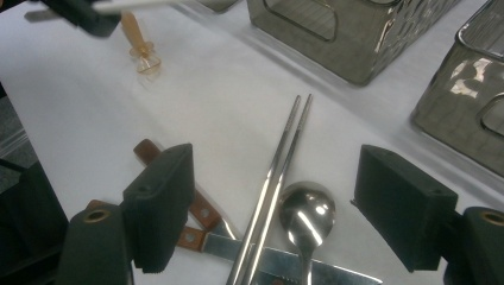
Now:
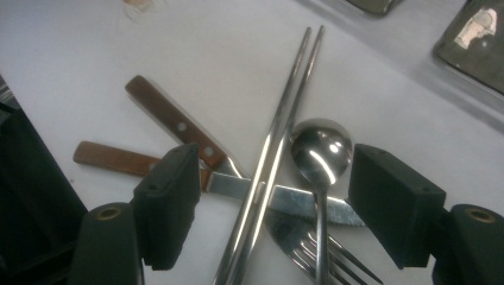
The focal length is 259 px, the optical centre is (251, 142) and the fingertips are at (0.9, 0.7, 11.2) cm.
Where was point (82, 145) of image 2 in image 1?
[92, 203]
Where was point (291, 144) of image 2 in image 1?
[281, 205]
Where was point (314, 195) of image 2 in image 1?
[300, 257]
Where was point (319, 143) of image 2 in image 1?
[306, 205]
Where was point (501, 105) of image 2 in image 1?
[475, 170]
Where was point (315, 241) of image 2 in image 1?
out of view
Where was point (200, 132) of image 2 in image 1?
[198, 194]
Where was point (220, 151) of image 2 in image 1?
[215, 212]
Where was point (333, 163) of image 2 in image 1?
[319, 224]
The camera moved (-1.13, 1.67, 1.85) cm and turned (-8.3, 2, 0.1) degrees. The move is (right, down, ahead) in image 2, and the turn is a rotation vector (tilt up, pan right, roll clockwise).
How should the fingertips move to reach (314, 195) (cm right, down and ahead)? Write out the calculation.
Same point in image 1: (300, 257)
Lens distortion: small
Without the rotation = (300, 257) rotated by (8.3, -2, -0.1) degrees = (289, 214)
Shift in x = 289 − 314 = -25 px
Pixels from centre = 289 − 251 = 38 px
Depth = (focal length × move right − pixels from centre × move ahead) / shift = (259 × (-1.13) − 38 × 1.85) / (-25) = (-292.67 − 70.3) / (-25) = -362.97 / (-25) = 14.5 cm
Right of the camera = (x − centre x) × depth / focal length = (314 − 251) × 14.5 / 259 = 3.5 cm
Down from the camera = (y − centre y) × depth / focal length = (195 − 142) × 14.5 / 259 = 3.0 cm
From the fingertips = (right, down, depth) − fingertips = (3.5, 3.0, 14.5) − (0.9, 0.7, 11.2) = (2.6, 2.3, 3.3) cm
Would the fingertips close on that exact spot? no
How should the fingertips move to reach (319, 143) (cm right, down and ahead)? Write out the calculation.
Same point in image 1: (306, 205)
Lens distortion: small
Without the rotation = (306, 205) rotated by (8.3, -2, -0.1) degrees = (295, 166)
Shift in x = 295 − 319 = -24 px
Pixels from centre = 295 − 251 = 44 px
Depth = (focal length × move right − pixels from centre × move ahead) / shift = (259 × (-1.13) − 44 × 1.85) / (-24) = (-292.67 − 81.4) / (-24) = -374.07 / (-24) = 15.6 cm
Right of the camera = (x − centre x) × depth / focal length = (319 − 251) × 15.6 / 259 = 4.1 cm
Down from the camera = (y − centre y) × depth / focal length = (143 − 142) × 15.6 / 259 = 0.1 cm
From the fingertips = (right, down, depth) − fingertips = (4.1, 0.1, 15.6) − (0.9, 0.7, 11.2) = (3.2, -0.6, 4.4) cm
Would the fingertips close on that exact spot? no
